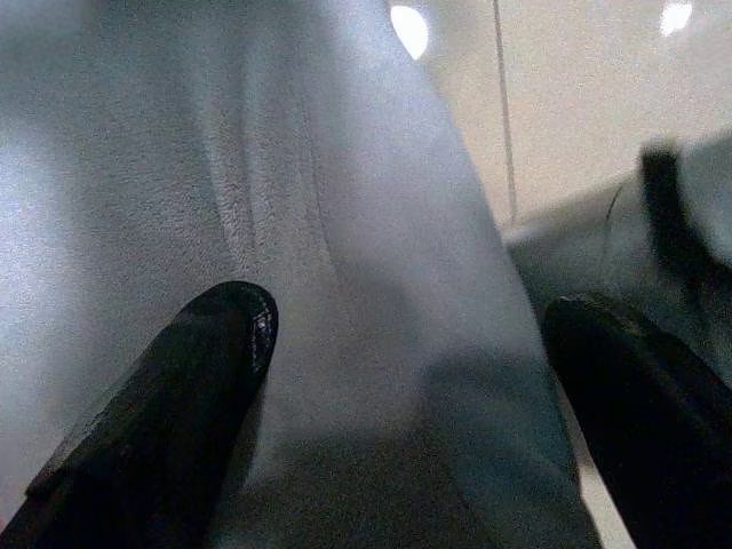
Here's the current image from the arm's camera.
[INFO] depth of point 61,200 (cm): 9.9
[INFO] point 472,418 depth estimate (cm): 9.1
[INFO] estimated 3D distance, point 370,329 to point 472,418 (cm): 2.7
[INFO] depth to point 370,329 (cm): 10.0
